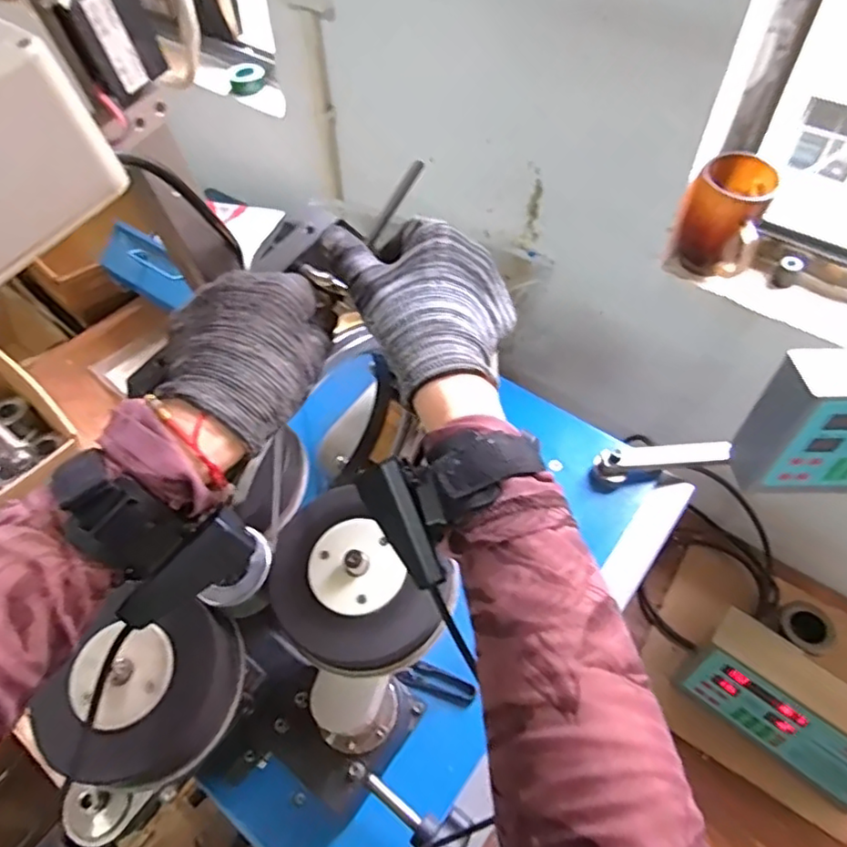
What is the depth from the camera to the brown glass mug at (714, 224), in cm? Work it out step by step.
Opposite edges: (743, 152), (697, 281)
Actual size across the view ≈ 15.6 cm
Apparent size = sqrt((743 - 697)^2 + (281 - 152)^2) = 137 px
Focal length ≈ 610 px
Distance = focal length * actual size / apparent size = 610 * 15.6 / 137 = 69.5 cm
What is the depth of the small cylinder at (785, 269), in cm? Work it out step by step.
Opposite edges: (796, 255), (777, 289)
Actual size across the view ≈ 4.5 cm
Apparent size = sqrt((796 - 777)^2 + (289 - 255)^2) = 39 px
Distance = focal length * actual size / apparent size = 610 * 4.5 / 39 = 70.4 cm
